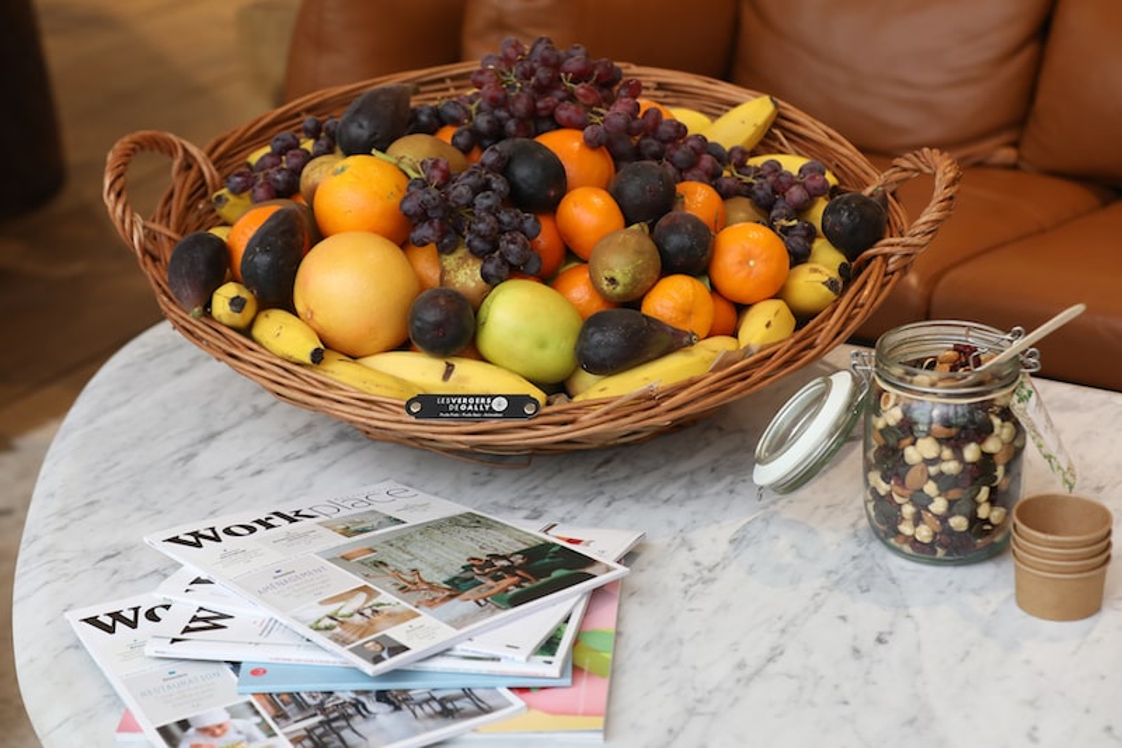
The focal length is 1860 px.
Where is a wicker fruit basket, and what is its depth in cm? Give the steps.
Location: (560, 414)
Edge pixels: (139, 260), (896, 281)
Span in the image = sqrt((896 - 139)^2 + (281 - 260)^2) = 757 px
Physical span ≈ 58.6 cm
Distance = focal length * physical span / span in the image = 1860 * 58.6 / 757 = 144.0 cm
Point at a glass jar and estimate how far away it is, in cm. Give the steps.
Location: (941, 442)
Edge pixels: (941, 563), (944, 322)
Span in the image = sqrt((944 - 941)^2 + (563 - 322)^2) = 241 px
Physical span ≈ 16.4 cm
Distance = focal length * physical span / span in the image = 1860 * 16.4 / 241 = 126.6 cm
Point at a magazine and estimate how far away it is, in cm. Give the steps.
Location: (384, 570)
Edge pixels: (145, 541), (624, 574)
Span in the image = sqrt((624 - 145)^2 + (574 - 541)^2) = 480 px
Physical span ≈ 33.0 cm
Distance = focal length * physical span / span in the image = 1860 * 33.0 / 480 = 127.9 cm
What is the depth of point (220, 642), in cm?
120.8
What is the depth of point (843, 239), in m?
1.48
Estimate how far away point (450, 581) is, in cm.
126.1
